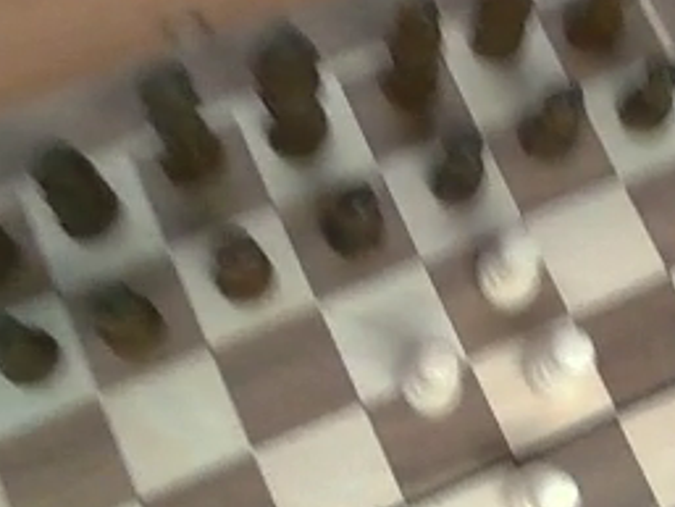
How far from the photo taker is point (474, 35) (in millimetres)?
293

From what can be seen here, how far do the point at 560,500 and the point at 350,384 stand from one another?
0.204 feet

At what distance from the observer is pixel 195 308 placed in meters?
0.276

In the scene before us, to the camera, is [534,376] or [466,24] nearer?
[534,376]

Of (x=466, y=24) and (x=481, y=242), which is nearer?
(x=481, y=242)

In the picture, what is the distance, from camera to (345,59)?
298mm

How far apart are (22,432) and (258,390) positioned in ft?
0.198

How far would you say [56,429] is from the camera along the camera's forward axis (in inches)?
10.51

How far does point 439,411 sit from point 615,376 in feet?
0.158

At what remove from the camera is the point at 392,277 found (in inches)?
10.92

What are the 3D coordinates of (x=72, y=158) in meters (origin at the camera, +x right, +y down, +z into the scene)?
(-0.061, -0.021, 0.251)

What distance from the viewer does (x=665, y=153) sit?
0.940 feet

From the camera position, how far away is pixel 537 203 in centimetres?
28.3

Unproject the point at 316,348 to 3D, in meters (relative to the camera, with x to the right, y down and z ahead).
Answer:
(-0.005, 0.025, 0.272)

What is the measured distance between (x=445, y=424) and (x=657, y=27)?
133mm

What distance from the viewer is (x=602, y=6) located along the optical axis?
0.280 m

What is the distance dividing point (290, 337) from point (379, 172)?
0.172 ft

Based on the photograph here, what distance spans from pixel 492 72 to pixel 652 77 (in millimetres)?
46

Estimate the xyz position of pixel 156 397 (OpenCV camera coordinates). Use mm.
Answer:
(-46, 38, 269)

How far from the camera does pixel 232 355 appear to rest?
0.272m
